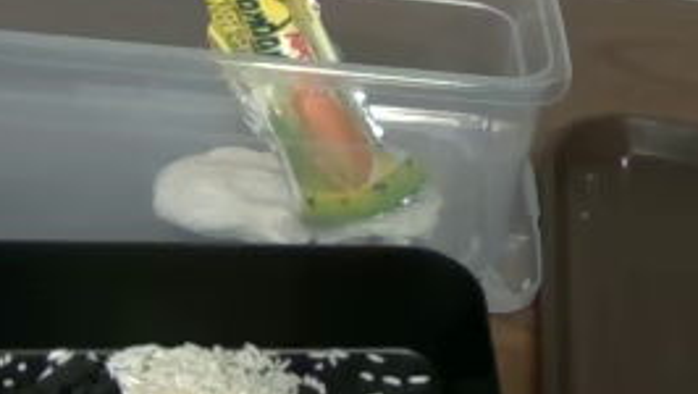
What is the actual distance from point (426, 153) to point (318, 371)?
8.8 centimetres

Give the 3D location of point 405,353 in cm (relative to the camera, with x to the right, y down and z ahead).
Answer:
(2.2, 5.5, 31.4)

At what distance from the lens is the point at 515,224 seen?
0.365 meters

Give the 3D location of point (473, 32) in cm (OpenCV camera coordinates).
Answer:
(5.8, -7.5, 38.5)

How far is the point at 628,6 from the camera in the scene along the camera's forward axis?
0.556 meters

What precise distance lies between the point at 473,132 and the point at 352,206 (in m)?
0.055

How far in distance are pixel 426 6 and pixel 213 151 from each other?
0.123 metres

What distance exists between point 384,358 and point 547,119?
186 mm

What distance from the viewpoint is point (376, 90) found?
31.1cm

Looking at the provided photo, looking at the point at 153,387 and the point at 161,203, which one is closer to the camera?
the point at 153,387

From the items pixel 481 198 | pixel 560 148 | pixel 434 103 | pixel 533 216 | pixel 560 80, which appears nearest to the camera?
pixel 560 80

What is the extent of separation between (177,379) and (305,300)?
0.048 m

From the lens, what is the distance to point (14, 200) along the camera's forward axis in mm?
357

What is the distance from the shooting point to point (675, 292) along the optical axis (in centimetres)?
34.0

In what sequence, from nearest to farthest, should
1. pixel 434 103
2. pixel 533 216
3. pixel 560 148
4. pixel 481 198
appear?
1. pixel 434 103
2. pixel 481 198
3. pixel 533 216
4. pixel 560 148

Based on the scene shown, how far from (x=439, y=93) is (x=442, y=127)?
0.018 m

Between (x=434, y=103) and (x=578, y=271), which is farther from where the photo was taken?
(x=578, y=271)

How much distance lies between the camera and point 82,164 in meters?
0.344

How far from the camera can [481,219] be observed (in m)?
0.345

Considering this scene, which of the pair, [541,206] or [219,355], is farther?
[541,206]

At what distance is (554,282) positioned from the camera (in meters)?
0.337

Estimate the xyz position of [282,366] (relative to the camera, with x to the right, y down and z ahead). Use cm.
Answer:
(-2.1, 5.7, 30.9)

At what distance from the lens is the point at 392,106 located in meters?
0.315
